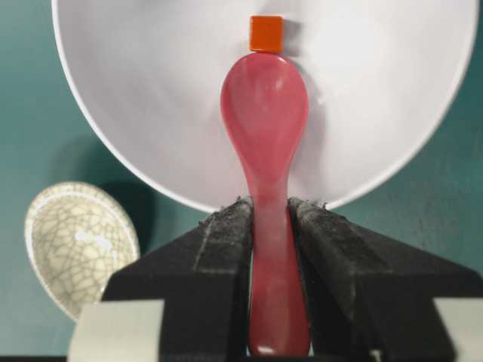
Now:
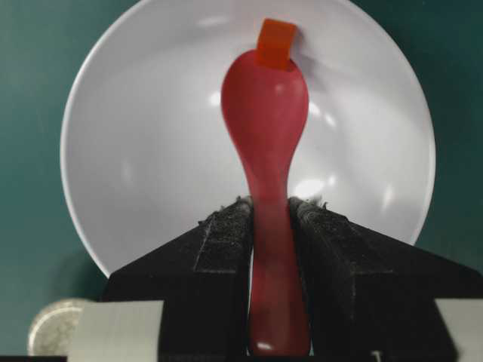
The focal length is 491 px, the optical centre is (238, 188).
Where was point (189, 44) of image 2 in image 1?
out of view
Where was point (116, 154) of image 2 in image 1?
[119, 12]
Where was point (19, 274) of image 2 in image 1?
[18, 158]
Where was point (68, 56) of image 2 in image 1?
out of view
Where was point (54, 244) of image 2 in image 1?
[54, 127]
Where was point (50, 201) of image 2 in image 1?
[49, 78]
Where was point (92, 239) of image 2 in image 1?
[91, 102]
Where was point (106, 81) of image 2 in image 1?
out of view
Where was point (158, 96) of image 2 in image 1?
out of view
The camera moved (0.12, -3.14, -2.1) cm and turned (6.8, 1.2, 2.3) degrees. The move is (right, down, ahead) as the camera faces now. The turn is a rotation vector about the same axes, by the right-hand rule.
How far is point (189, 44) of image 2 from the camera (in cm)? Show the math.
In image 1: out of view, so can't triangulate
Depth by eye ≈ 23.1 cm
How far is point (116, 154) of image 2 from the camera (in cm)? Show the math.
In image 1: (119, 12)
Lens distortion: small
Corrected for the turn = (119, 12) rotated by (-6.8, -1.2, -2.3) degrees = (107, 80)
Disparity in y = 80 - 154 = -74 px
Pixels from centre = 80 - 188 = -108 px
Depth = (focal length × move down - pixels from centre × move ahead) / disparity = (491 × (-3.14) - (-108) × (-2.1)) / (-74) = (-1541.74 - 226.8) / (-74) = -1768.54 / (-74) = 23.9 cm
